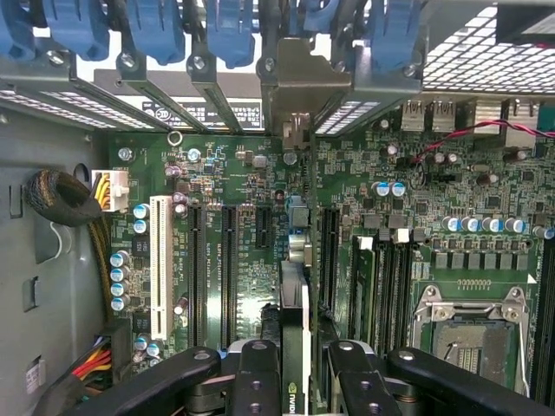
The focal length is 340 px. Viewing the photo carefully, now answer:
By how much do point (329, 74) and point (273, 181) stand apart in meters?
0.114

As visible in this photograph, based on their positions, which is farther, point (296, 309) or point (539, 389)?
point (539, 389)

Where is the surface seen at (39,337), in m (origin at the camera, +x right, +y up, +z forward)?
(-0.112, -0.059, 0.160)

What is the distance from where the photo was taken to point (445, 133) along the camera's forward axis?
0.198m

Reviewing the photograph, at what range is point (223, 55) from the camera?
90 mm

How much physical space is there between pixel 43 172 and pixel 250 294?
129mm

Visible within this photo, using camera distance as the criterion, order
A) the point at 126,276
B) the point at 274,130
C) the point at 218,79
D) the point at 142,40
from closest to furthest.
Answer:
the point at 142,40, the point at 218,79, the point at 274,130, the point at 126,276

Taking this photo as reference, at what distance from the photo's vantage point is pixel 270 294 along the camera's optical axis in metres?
0.215

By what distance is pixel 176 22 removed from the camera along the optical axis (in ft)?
0.282

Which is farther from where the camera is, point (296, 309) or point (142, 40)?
point (296, 309)

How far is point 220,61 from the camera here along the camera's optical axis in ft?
0.320

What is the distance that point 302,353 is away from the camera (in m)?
0.124

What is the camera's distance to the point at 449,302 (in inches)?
8.58

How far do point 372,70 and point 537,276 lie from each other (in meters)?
0.203

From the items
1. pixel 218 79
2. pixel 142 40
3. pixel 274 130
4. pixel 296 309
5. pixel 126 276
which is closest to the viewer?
pixel 142 40

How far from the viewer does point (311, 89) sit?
0.104 metres

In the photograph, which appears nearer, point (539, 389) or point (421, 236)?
point (421, 236)

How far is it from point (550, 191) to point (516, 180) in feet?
0.077

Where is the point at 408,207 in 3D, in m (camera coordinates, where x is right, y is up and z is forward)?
(0.083, 0.003, 0.213)

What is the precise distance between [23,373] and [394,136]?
226mm

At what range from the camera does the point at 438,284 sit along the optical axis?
0.713ft

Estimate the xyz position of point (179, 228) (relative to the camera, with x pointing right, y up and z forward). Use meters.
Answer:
(-0.060, -0.010, 0.211)

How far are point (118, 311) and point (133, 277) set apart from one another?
0.023 m
